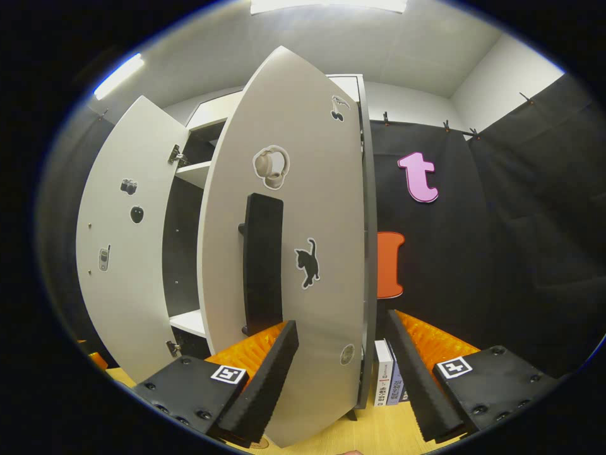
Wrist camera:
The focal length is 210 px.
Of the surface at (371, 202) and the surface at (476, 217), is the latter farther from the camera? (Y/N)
Y
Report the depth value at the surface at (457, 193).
Approximately 75.0 cm
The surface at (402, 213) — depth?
Approximately 80.5 cm
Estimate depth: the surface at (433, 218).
Approximately 76.6 cm
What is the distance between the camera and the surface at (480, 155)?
Approximately 71.1 cm
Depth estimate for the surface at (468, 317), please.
Approximately 61.7 cm
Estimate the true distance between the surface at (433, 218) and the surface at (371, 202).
Approximately 62.0 cm
